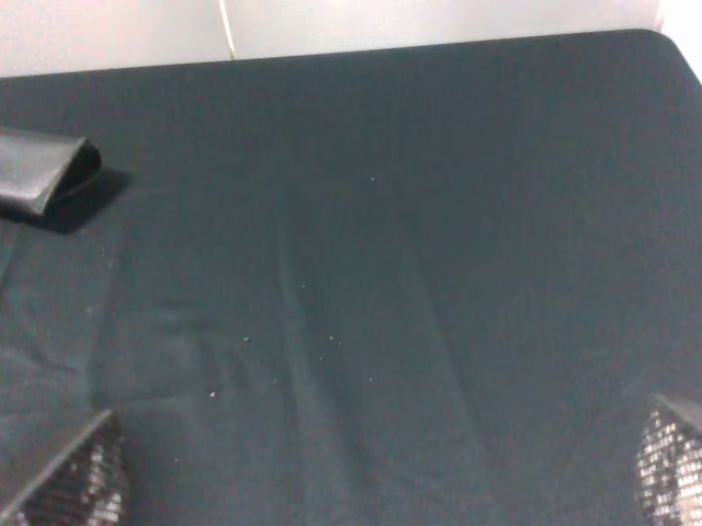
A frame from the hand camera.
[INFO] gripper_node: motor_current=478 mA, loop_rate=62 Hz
Q1. distance camera pixel (275,236)
A1. 50.6cm

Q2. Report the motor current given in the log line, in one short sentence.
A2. The motor current is 478 mA.

Q3. Say how far pixel (660,250) is from the black leather case at (44,172).
A3. 46.2cm

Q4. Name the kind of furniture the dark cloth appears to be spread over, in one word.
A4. Table

Q5. Let me know the depth of the black leather case at (44,172).
A5. 51.2cm

Q6. Work out whether pixel (349,80) or pixel (660,250) is the more distant one.
A6. Pixel (349,80)

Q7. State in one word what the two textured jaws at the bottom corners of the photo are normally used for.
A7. Gripping

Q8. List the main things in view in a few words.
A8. Dark cloth-covered surface, black leather-like object, two gripper fingers, pale specks, light floor or wall

